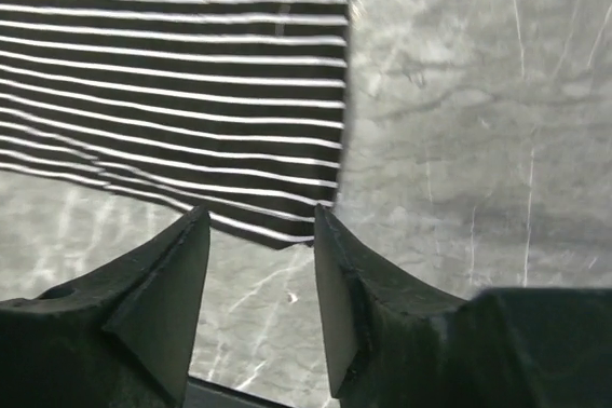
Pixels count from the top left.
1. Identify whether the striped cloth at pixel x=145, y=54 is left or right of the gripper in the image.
Left
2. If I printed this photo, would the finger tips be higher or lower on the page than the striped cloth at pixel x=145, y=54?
Lower
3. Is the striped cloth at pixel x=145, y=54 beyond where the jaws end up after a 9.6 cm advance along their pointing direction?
Yes
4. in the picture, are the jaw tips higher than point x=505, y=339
Yes
